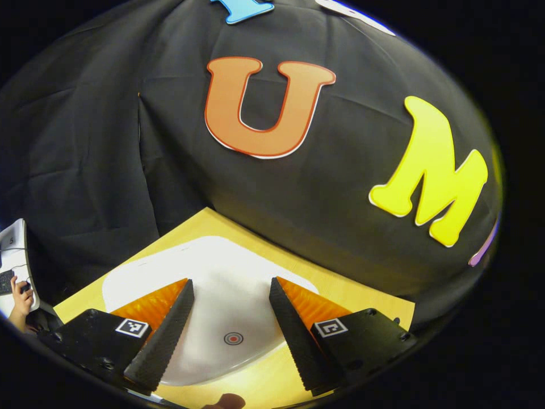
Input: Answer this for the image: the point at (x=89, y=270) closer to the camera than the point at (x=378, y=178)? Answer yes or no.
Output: no
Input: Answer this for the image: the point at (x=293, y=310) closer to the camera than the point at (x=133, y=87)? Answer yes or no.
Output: yes
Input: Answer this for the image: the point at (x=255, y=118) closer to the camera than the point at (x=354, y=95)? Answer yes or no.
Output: no
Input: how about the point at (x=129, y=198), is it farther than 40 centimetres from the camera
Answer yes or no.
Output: yes
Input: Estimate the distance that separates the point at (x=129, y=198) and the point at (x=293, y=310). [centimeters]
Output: roughly 84.2 centimetres
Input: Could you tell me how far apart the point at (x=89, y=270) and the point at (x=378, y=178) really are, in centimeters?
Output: roughly 124.5 centimetres
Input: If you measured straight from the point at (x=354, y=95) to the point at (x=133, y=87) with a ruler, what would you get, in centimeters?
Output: roughly 71.6 centimetres
